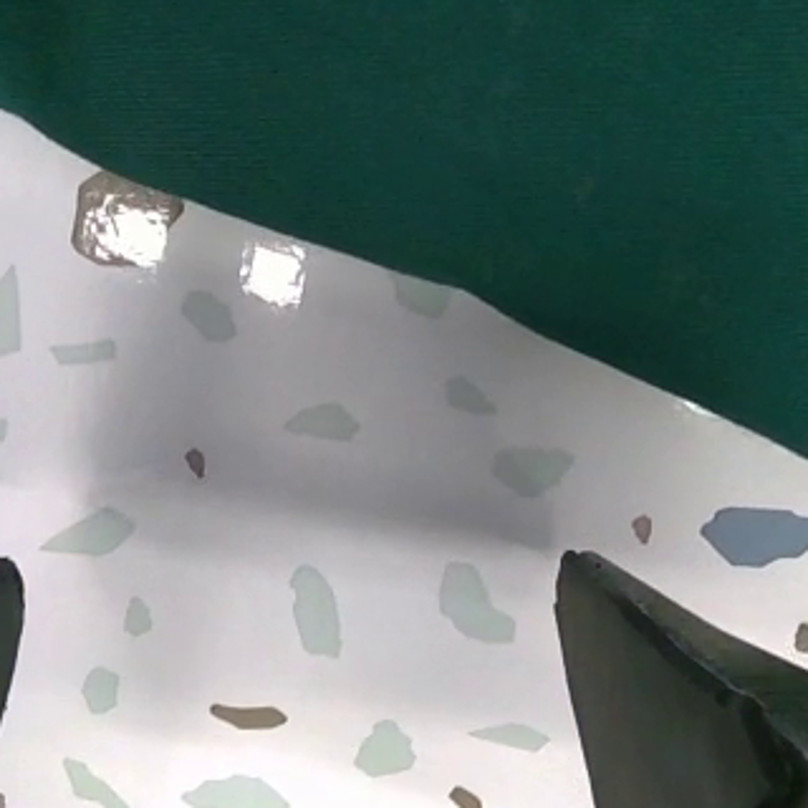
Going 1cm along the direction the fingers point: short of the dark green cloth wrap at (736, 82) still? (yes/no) Yes.
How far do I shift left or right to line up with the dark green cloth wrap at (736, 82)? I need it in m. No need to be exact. 0.06m right.
